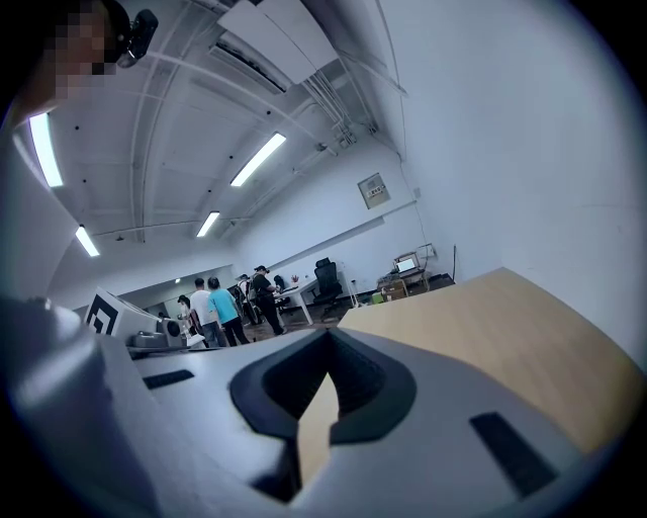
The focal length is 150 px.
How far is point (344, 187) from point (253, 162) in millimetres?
1734

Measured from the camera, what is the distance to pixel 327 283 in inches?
121.55

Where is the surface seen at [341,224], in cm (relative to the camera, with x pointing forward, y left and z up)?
(306.7, -30.9, 67.7)

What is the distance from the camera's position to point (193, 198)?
2643 millimetres

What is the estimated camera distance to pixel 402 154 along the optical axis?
1.977 m

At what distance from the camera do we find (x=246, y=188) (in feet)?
10.153

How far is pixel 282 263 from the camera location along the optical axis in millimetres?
4160

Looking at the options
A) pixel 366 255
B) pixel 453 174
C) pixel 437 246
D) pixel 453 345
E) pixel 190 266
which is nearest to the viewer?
pixel 453 345

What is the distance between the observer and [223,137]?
1.703 meters

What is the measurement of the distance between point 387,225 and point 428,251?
85.9 cm

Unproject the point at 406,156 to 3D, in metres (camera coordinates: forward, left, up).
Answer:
(1.809, -1.162, 1.452)

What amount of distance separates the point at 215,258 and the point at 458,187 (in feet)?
20.053

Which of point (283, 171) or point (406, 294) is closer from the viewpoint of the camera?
point (406, 294)

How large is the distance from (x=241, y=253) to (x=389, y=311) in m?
5.370

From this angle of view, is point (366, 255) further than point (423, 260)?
Yes

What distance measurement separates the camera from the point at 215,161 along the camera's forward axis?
207.4 centimetres

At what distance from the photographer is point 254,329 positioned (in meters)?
3.398

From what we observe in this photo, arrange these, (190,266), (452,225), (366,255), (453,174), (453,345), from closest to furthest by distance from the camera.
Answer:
(453,345) < (453,174) < (452,225) < (366,255) < (190,266)

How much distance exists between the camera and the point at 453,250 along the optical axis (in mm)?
1456

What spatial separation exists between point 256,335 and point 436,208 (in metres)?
3.998

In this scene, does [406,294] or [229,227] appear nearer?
[406,294]

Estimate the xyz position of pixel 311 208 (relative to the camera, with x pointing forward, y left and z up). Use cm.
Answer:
(329.6, 31.6, 107.5)

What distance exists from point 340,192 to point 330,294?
2039 mm
